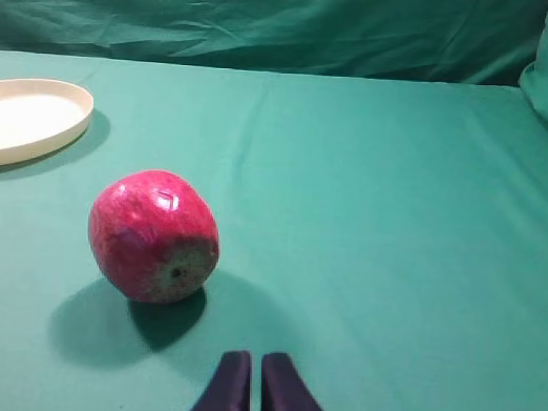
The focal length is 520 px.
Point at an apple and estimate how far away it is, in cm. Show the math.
Pixel: (153, 237)
Opposite edges: (124, 177), (184, 298)
Size in pixels = sqrt((184 - 124)**2 + (298 - 177)**2) = 135 px
True size ~ 8.0 cm
Distance = focal length * true size / size in pixels = 520 * 8.0 / 135 = 30.8 cm
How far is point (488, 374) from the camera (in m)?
0.291
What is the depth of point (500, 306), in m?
0.334
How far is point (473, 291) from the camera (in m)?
0.345
